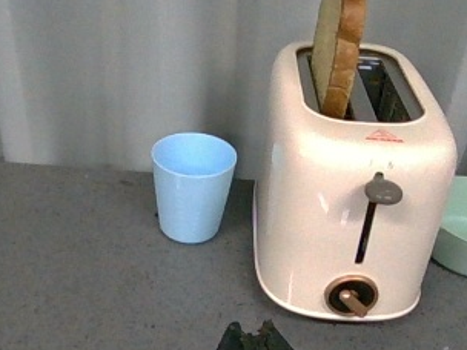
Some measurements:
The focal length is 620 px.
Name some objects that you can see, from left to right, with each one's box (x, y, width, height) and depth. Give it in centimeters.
1. blue cup: [152, 132, 85, 112]; 60.6 cm
2. cream toaster: [253, 43, 203, 278]; 42.7 cm

